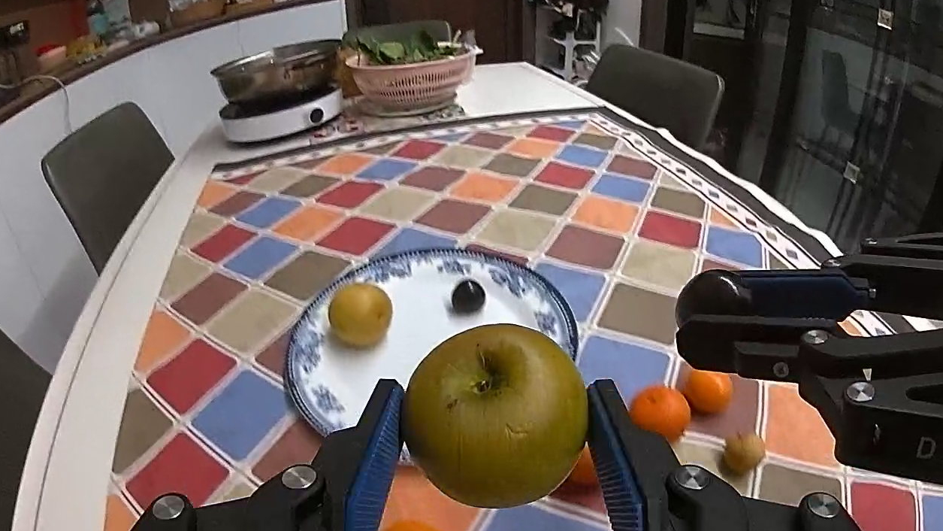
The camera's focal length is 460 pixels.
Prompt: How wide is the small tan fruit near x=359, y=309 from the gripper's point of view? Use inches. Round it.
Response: 2 inches

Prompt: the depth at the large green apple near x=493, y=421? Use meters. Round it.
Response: 0.10 meters

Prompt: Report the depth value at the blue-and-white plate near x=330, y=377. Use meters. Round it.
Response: 0.31 meters

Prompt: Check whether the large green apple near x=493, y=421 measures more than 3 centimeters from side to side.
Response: yes

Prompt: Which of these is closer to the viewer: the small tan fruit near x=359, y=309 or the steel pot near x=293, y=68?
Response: the small tan fruit

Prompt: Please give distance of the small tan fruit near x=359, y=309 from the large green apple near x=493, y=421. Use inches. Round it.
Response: 10 inches

